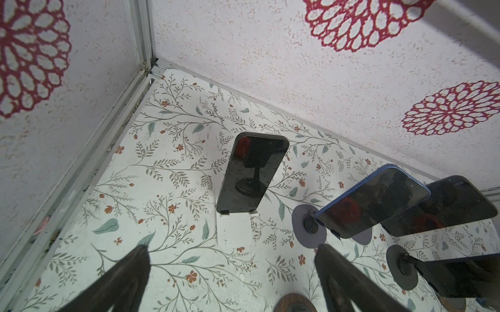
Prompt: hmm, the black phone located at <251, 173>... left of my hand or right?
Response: Right

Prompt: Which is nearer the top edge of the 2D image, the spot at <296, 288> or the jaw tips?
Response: The jaw tips

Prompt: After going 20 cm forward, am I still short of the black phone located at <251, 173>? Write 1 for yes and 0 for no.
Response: 0

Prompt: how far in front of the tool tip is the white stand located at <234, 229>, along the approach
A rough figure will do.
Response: 16 cm

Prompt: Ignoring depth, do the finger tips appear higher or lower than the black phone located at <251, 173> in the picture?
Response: Lower

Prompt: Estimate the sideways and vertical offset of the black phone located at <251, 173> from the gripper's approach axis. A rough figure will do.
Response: Right by 2 cm and down by 4 cm

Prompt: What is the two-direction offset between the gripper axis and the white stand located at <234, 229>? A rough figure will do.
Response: Left by 1 cm and down by 16 cm

